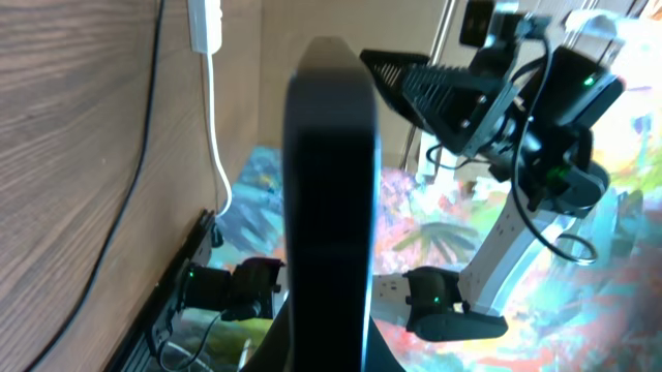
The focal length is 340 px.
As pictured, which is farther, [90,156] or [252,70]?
[252,70]

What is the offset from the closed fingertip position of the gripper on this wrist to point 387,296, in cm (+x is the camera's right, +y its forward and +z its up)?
(7.9, 37.8, -12.1)

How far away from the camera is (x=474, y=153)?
0.28 metres

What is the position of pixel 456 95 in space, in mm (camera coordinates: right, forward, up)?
(95, 254, 69)

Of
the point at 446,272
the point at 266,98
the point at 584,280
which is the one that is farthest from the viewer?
the point at 584,280

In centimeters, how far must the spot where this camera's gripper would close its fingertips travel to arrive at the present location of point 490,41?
28.7

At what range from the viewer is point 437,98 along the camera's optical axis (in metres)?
0.25

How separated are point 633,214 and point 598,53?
0.59m

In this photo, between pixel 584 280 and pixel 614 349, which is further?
pixel 614 349

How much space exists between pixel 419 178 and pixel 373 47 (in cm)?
42.5

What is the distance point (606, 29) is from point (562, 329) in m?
1.22

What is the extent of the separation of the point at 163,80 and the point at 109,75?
0.10m

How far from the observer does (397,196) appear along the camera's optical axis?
3.613 feet

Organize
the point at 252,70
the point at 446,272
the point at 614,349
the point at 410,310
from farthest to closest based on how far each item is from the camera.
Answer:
the point at 614,349, the point at 252,70, the point at 446,272, the point at 410,310

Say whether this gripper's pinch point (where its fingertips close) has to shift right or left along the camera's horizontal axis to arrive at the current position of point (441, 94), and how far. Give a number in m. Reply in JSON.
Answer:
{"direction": "right", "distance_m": 0.083}

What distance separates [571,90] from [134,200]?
0.47 meters

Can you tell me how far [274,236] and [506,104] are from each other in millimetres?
1053

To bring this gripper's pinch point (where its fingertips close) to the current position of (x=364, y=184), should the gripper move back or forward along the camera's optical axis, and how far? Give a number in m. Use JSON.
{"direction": "back", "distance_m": 0.046}

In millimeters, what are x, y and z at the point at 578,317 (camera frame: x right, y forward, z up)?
(1019, 1373, -542)

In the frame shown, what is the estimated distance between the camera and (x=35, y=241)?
0.26 meters

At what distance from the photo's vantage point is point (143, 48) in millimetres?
355

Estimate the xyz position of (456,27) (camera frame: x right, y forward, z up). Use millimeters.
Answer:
(298, 798, 381)

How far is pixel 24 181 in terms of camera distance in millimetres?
238

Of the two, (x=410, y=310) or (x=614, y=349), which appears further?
(x=614, y=349)

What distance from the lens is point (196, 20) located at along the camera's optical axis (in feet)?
1.46

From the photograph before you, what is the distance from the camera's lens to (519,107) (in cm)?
32.4

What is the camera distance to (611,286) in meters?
1.26
